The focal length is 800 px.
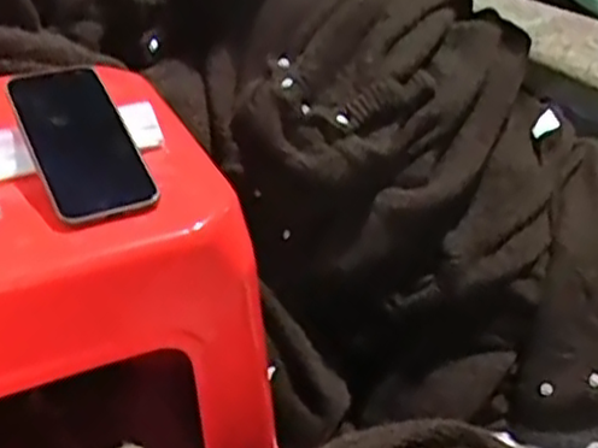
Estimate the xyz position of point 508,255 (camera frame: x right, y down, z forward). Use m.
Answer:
(0.278, 0.042, 1.061)

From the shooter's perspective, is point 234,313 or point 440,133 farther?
point 440,133

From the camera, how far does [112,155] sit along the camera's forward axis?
0.615 m

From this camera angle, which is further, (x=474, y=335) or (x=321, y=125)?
(x=474, y=335)

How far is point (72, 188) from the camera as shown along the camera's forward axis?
1.921 ft

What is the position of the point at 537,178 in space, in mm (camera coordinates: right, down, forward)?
(328, -62, 1098)

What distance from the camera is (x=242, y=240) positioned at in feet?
2.066

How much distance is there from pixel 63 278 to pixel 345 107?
1.630 ft

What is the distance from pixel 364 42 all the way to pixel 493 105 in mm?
259

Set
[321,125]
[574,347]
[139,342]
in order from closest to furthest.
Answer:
[139,342] < [321,125] < [574,347]

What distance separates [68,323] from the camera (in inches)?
22.42

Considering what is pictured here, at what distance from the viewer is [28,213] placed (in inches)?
23.16

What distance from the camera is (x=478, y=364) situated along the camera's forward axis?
1067 mm

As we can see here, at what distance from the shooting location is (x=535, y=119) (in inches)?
44.78

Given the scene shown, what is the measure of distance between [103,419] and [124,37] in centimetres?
46.8

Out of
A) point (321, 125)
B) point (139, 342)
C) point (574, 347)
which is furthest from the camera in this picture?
point (574, 347)

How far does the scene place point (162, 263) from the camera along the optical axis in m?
0.579

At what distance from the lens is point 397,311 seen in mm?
1016

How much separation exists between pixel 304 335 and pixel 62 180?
1.524 feet

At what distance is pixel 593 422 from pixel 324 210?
482 mm

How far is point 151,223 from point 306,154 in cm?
37.8

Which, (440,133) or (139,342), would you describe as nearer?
(139,342)

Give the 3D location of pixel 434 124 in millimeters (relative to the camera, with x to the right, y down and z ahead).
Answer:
(173, -127, 1021)
